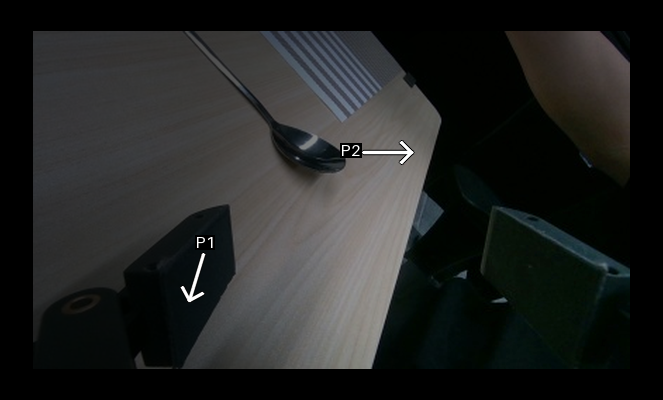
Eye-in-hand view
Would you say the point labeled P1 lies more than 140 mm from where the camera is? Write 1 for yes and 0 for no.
0
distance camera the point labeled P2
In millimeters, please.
333
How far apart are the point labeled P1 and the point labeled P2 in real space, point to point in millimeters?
299
